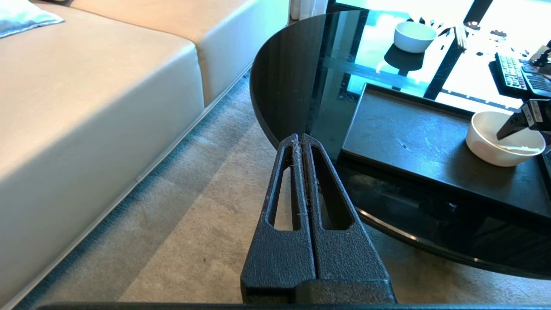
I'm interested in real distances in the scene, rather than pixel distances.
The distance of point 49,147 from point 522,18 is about 251.8cm.
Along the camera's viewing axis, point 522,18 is 177.5cm out.
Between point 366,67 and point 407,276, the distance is 61.0cm.
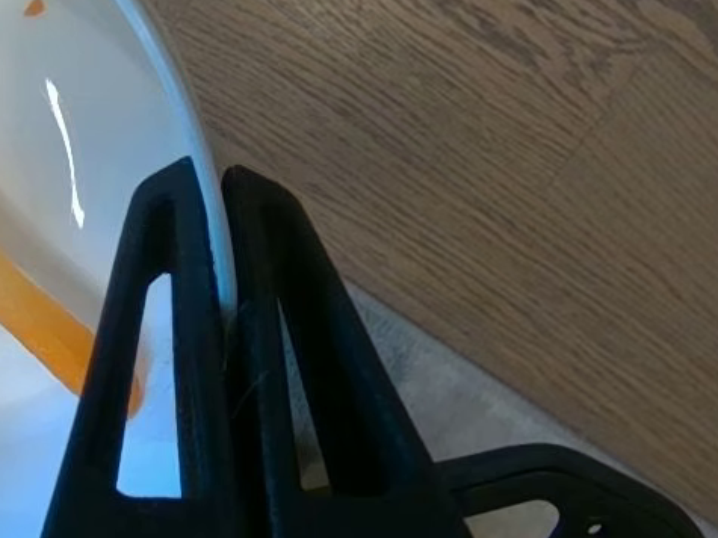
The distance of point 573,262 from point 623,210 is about 5.4cm.
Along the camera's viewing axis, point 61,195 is 14.5cm out.
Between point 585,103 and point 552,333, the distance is 18.5cm.
